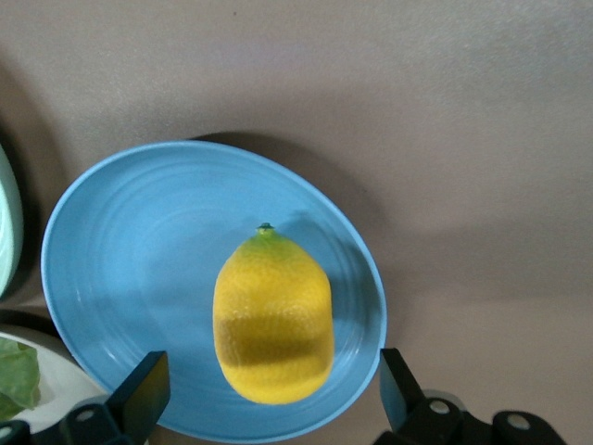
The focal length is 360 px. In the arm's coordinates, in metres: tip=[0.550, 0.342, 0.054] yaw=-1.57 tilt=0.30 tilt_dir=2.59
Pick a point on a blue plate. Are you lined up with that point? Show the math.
Blue plate: at (143, 232)
Where the gripper would land: (275, 354)
Gap right in the image ≈ -0.089 m
Gap up in the image ≈ 0.035 m
Image right, in the arm's axes = (cos(yaw), sin(yaw)) = (cos(-1.57), sin(-1.57)) = (0.001, -1.000)
Image up, in the arm's axes = (-sin(yaw), cos(yaw)) = (1.000, 0.001)
Move = gap right × image right + gap up × image up = -0.089 × (0.001, -1.000) + 0.035 × (1.000, 0.001) = (0.035, 0.089) m
Goal = tip + move = (0.550, 0.342) + (0.035, 0.089) = (0.585, 0.431) m
Distance to move = √(0.035² + 0.089²) = 0.096 m
Lined up (within 0.02 m)? 0.096 ≥ 0.02, so no
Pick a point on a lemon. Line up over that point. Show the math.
Lemon: at (272, 292)
Where the gripper would land: (275, 354)
Gap right in the image ≈ -0.002 m
Gap up in the image ≈ 0.028 m
Image right, in the arm's axes = (cos(yaw), sin(yaw)) = (cos(-1.57), sin(-1.57)) = (0.001, -1.000)
Image up, in the arm's axes = (-sin(yaw), cos(yaw)) = (1.000, 0.001)
Move = gap right × image right + gap up × image up = -0.002 × (0.001, -1.000) + 0.028 × (1.000, 0.001) = (0.028, 0.002) m
Goal = tip + move = (0.550, 0.342) + (0.028, 0.002) = (0.578, 0.344) m
Distance to move = √(0.028² + 0.002²) = 0.028 m
Already lined up (within 0.02 m)? 0.028 ≥ 0.02, so no
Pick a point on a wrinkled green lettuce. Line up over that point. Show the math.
Wrinkled green lettuce: at (19, 366)
Where the gripper would land: (275, 354)
Gap right in the image ≈ -0.211 m
Gap up in the image ≈ -0.081 m
Image right, in the arm's axes = (cos(yaw), sin(yaw)) = (cos(-1.57), sin(-1.57)) = (0.001, -1.000)
Image up, in the arm's axes = (-sin(yaw), cos(yaw)) = (1.000, 0.001)
Move = gap right × image right + gap up × image up = -0.211 × (0.001, -1.000) + (-0.081) × (1.000, 0.001) = (-0.081, 0.211) m
Goal = tip + move = (0.550, 0.342) + (-0.081, 0.211) = (0.469, 0.553) m
Distance to move = √((-0.081)² + 0.211²) = 0.226 m
Already lined up (within 0.02 m)? 0.226 ≥ 0.02, so no
